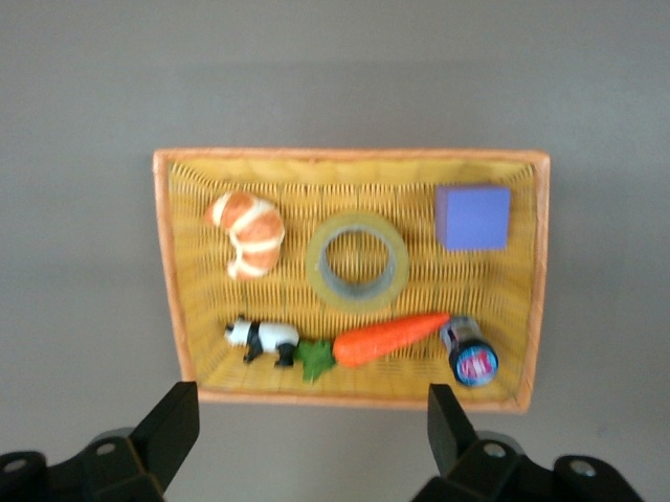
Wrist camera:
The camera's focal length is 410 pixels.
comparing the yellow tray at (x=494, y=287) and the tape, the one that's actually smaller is the tape.
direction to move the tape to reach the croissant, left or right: left
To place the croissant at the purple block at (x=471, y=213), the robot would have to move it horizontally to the right in the image.
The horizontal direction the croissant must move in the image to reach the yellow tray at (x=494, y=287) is right.
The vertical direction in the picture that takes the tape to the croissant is up.
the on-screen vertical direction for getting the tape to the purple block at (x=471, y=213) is up
